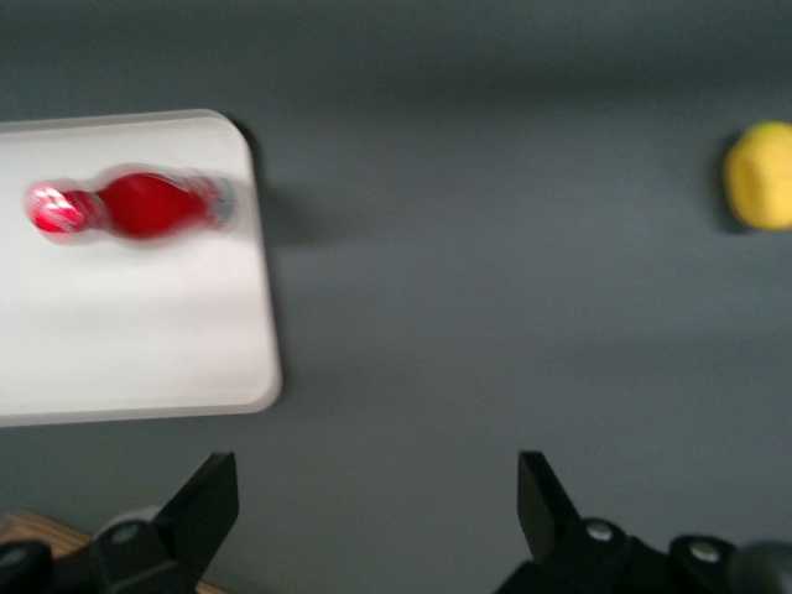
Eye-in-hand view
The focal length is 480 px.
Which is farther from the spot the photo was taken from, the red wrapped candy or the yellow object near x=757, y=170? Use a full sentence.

Between the red wrapped candy and the yellow object near x=757, y=170, the more distant from the lens is the yellow object.

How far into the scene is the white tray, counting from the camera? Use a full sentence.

The camera sees the white tray at a depth of 43.8 centimetres.

